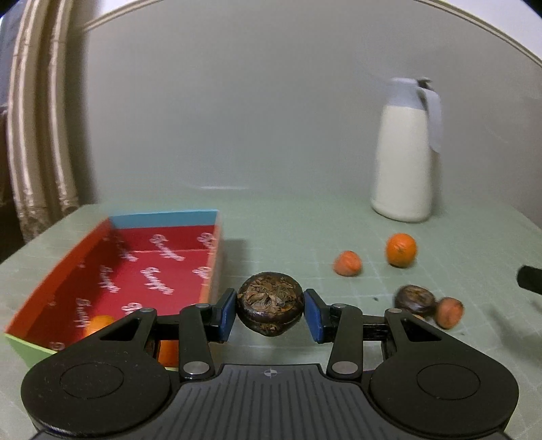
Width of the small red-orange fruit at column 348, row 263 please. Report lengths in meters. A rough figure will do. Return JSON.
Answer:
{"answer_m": 0.03}
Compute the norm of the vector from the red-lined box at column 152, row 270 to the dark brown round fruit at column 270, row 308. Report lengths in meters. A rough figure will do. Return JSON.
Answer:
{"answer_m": 0.22}
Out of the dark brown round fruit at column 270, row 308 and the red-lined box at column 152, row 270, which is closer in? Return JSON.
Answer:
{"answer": "dark brown round fruit"}
